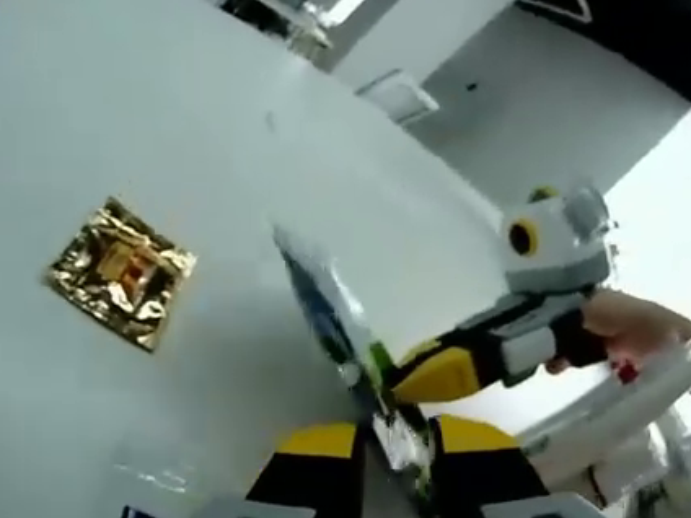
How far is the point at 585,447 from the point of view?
0.120m

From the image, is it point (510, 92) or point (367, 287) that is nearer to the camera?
point (367, 287)

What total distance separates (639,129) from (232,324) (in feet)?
9.707

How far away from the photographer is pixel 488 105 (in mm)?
2788

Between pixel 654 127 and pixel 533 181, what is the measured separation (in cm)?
115.3

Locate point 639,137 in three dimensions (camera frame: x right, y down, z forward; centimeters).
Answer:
(217.0, -94.3, 177.6)

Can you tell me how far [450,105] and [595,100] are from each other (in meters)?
1.441

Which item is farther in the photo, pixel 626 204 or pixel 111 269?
pixel 626 204

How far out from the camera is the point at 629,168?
5.995 feet

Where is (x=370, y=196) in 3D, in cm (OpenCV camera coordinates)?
(3.1, -8.0, 43.4)

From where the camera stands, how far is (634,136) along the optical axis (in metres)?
1.808

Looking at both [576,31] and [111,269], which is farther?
[576,31]

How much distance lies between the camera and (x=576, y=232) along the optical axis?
0.625 feet

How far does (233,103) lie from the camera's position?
0.350 m

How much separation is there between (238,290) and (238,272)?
1.4 cm

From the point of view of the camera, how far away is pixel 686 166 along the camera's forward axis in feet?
4.825

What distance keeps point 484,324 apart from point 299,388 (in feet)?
0.449

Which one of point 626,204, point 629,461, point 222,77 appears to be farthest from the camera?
point 626,204

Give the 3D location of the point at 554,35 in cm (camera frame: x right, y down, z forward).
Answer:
(194.1, -222.6, 238.0)

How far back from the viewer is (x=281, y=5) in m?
2.201

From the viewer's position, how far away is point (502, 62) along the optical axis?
2744 millimetres

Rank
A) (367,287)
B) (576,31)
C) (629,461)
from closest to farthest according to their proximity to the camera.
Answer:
(629,461) < (367,287) < (576,31)

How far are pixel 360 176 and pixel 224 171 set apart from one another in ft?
0.791
